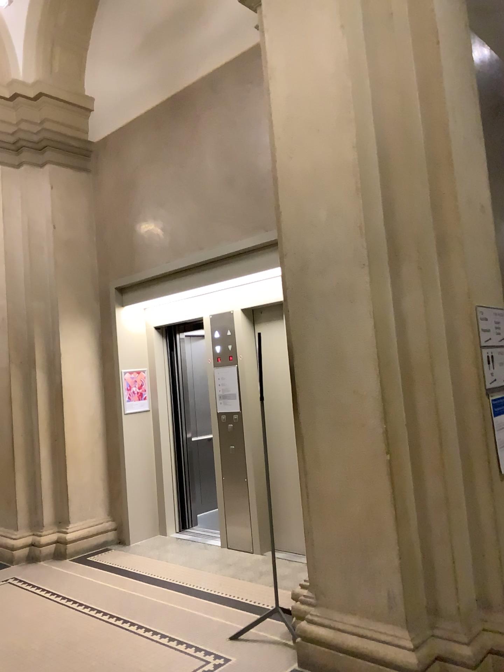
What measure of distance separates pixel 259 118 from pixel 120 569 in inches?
154

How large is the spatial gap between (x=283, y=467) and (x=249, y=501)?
44 cm

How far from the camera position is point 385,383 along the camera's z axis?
2795 mm

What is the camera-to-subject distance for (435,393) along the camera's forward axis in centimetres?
284

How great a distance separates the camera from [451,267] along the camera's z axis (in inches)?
113

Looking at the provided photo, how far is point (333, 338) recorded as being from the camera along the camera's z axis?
2.94m

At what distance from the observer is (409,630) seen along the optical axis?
2.68 meters

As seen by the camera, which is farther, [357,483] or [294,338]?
[294,338]

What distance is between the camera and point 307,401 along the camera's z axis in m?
3.02

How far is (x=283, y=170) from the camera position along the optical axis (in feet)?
10.3

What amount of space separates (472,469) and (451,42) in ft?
7.53

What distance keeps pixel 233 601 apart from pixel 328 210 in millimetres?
2738

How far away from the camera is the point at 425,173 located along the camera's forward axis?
2.94m

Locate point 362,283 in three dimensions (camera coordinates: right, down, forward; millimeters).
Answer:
(569, -231, 2852)

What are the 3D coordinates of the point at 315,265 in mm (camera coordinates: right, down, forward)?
(347, -344, 3021)

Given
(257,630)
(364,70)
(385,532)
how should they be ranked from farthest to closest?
(257,630)
(364,70)
(385,532)

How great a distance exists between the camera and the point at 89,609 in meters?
3.92

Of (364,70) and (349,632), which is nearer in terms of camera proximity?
(349,632)

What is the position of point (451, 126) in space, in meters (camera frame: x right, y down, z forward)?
(1.08, -1.09, 3.01)

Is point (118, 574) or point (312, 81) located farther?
point (118, 574)

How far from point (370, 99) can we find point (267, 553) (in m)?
3.71

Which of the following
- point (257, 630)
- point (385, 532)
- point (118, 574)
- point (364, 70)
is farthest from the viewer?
point (118, 574)

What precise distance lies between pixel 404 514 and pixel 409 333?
90 cm
